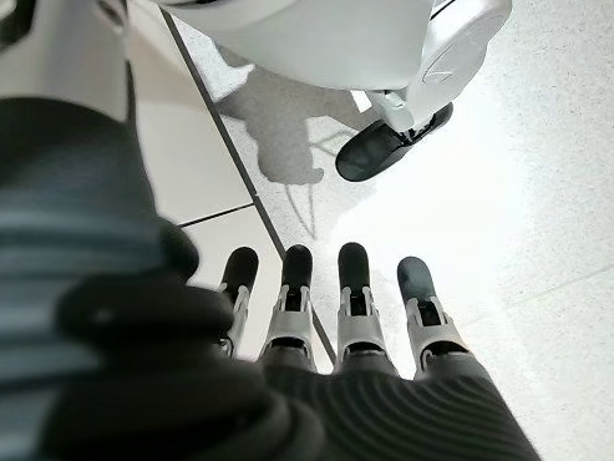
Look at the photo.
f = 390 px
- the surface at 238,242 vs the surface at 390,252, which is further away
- the surface at 390,252
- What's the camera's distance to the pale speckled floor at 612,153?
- 20.7 inches
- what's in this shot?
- A robot hand with dark-tipped grey fingers points out over a pale floor, with white robot body parts and a black foot at the top and a blurry dark shape on the left.
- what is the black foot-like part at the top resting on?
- the pale floor
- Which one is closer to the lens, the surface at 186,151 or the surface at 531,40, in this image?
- the surface at 186,151
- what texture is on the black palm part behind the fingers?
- curved parallel ridges
